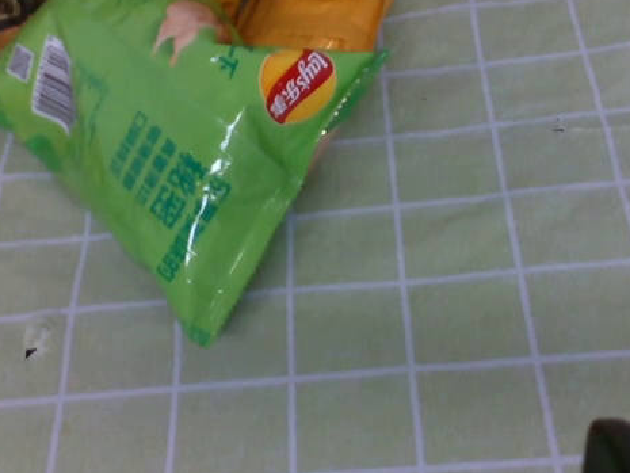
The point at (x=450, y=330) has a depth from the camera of 13.1 inches.
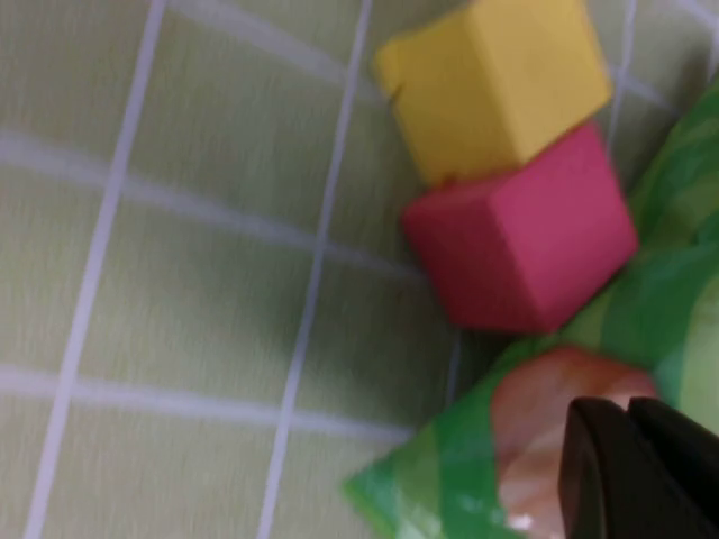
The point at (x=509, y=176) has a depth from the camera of 5.8 inches.
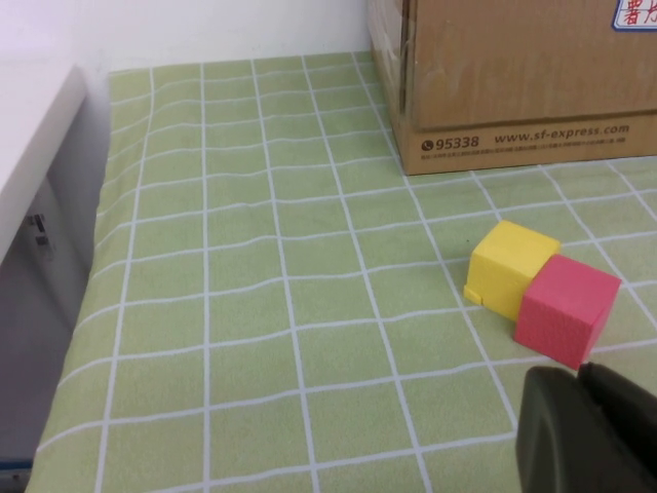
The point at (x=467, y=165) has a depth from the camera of 17.5 inches.
